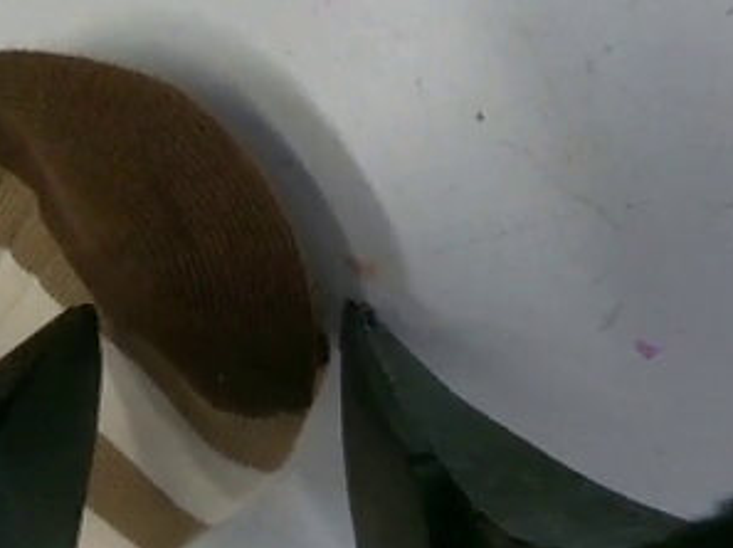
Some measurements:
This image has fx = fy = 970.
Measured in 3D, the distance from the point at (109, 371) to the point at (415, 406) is 7.5 cm.
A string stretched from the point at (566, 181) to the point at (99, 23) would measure 7.0 cm.
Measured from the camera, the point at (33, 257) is 15.4 cm away.
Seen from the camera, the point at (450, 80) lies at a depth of 12.7 cm.
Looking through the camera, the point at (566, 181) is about 13.0 cm away.
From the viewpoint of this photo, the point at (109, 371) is 16.1 cm away.
